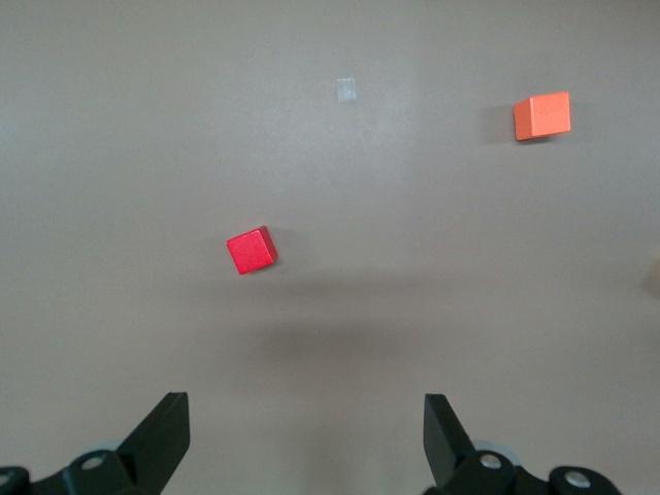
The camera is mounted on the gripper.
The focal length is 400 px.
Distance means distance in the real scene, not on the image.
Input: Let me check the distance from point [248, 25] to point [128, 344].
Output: Around 0.481 m.
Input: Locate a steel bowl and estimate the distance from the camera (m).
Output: Steel bowl not visible.
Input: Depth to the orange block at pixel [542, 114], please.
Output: Around 0.504 m.
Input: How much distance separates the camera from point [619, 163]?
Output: Around 0.554 m.
